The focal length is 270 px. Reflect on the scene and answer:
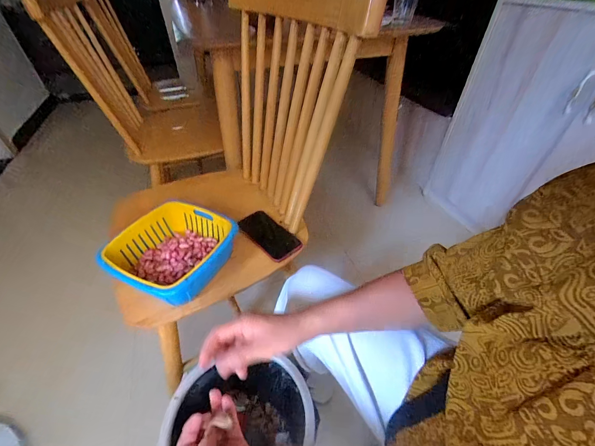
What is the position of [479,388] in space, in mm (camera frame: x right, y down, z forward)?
(158, 144, 238)

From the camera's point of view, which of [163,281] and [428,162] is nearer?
[163,281]

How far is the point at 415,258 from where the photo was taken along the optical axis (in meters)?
1.51

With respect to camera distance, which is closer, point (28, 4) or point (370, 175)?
point (28, 4)

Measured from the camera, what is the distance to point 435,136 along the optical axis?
1.23 metres

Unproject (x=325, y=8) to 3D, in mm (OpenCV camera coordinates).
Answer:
(41, -308, 393)

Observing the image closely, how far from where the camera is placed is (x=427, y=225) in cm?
145.8

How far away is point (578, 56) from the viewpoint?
0.73m

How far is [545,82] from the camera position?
31.23 inches

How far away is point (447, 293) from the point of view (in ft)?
1.16

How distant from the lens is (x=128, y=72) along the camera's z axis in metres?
1.21

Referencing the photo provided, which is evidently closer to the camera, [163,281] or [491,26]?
[163,281]

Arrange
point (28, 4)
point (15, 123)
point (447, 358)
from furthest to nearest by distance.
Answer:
point (15, 123), point (28, 4), point (447, 358)

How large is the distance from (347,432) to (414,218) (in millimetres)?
1066

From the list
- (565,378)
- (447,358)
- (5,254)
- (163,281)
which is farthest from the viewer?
(5,254)

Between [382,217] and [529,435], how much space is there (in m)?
1.34

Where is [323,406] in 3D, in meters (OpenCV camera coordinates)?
(0.069, 0.482, 0.720)

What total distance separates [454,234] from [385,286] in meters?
1.27

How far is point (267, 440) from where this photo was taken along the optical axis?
1.977 feet

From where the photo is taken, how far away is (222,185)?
0.80 meters

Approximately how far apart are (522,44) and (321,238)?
3.525 feet

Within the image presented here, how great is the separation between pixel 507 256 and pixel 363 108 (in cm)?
129.1

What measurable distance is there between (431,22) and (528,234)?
0.94 metres
